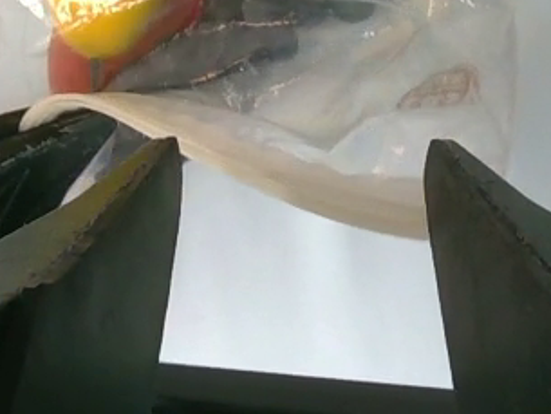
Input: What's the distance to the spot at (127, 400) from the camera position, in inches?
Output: The camera is 4.5 in from the spot at (127, 400).
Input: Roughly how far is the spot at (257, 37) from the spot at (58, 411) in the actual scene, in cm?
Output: 16.3 cm or so.
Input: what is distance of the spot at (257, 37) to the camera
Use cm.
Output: Close to 22.8 cm.
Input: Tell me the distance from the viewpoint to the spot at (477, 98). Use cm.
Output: That's 22.9 cm.
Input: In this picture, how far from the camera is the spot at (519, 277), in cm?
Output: It's about 9.0 cm away.
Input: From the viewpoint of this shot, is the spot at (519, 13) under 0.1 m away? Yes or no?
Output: no
